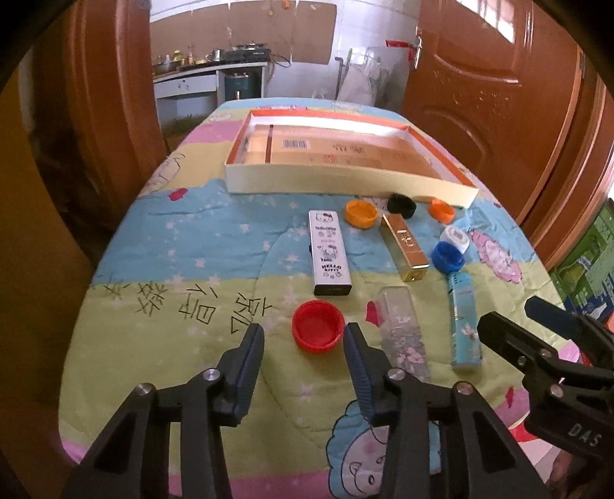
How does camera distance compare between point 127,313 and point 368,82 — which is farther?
point 368,82

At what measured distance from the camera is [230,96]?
4.442 ft

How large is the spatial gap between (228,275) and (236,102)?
2.006 feet

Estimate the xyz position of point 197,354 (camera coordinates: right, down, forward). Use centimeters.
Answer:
(-6.4, 5.0, 12.2)

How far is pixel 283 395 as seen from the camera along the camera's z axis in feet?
0.376

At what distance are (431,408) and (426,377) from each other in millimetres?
53

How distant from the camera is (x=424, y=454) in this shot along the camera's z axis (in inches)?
1.60

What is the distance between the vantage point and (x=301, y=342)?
0.128 m

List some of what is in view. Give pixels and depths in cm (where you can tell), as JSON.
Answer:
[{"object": "shallow cardboard tray", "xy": [345, 180], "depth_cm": 21.9}, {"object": "red cap", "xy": [318, 325], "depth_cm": 14.1}, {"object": "gold box", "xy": [405, 242], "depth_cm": 17.4}, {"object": "light blue box", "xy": [465, 319], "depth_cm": 14.0}, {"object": "white Hello Kitty box", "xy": [329, 251], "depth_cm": 17.0}, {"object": "clear box", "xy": [403, 334]}]

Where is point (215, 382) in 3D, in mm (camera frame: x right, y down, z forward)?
(-31, 40, 71)

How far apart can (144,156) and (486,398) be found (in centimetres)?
42.3

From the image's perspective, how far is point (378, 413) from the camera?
0.063m

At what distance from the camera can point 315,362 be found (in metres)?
0.128

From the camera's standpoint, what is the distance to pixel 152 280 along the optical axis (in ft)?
0.486

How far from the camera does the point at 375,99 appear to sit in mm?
1254

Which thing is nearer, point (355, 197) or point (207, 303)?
point (207, 303)

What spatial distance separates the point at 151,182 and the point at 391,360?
11.95 inches
